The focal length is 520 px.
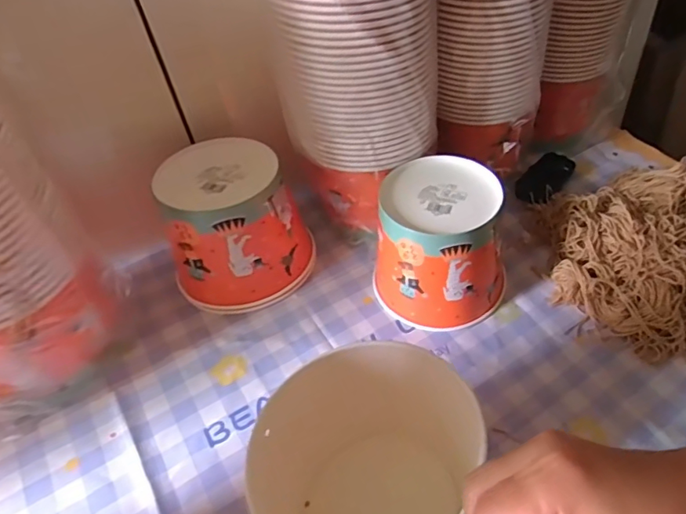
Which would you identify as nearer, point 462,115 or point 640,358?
point 640,358

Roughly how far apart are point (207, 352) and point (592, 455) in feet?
1.52

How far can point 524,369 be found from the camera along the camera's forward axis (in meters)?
0.53

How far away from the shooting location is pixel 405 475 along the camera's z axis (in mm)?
474

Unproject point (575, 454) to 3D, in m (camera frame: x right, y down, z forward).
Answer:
(0.107, 0.092, 0.227)

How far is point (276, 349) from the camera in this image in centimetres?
60.0

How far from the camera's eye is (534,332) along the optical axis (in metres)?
0.56

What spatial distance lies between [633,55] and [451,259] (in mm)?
829

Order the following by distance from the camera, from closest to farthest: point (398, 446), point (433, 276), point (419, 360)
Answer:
point (419, 360), point (398, 446), point (433, 276)

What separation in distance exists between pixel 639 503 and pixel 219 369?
46.0 cm

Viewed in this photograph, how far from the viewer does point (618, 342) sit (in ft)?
1.74

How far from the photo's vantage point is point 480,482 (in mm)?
257

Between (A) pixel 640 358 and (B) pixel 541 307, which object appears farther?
(B) pixel 541 307

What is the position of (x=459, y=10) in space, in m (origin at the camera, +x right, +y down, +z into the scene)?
(0.124, -0.262, 0.529)

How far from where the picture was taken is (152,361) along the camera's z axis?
61.5 centimetres

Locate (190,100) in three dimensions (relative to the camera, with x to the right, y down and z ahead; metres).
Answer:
(-0.175, -0.187, 0.659)

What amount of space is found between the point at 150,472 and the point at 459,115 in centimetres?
49.5

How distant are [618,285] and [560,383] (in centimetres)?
13.7

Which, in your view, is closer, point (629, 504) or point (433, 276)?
point (629, 504)

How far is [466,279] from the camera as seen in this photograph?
0.54 meters

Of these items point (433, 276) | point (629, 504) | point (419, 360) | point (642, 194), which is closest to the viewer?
point (629, 504)

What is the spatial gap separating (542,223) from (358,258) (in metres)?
0.24

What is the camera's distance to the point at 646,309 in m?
0.52
